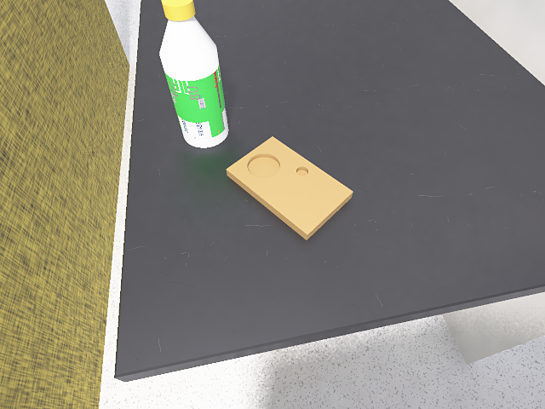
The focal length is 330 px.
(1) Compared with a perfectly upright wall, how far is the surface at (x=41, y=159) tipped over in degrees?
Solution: 0 degrees
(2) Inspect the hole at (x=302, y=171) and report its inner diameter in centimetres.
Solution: 1.5 cm
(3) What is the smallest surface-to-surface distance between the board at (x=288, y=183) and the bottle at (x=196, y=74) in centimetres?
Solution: 5.0 cm
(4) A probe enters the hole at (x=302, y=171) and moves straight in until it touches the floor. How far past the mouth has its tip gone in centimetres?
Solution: 0.7 cm
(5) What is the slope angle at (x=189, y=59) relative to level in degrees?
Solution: 62 degrees
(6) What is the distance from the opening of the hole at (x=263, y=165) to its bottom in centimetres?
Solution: 0.6 cm
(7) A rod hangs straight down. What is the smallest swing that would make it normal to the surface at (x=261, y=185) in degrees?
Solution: 0 degrees
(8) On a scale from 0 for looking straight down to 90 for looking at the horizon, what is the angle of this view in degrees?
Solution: 35 degrees
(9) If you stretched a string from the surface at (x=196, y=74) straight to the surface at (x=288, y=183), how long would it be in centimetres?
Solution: 15.6 cm
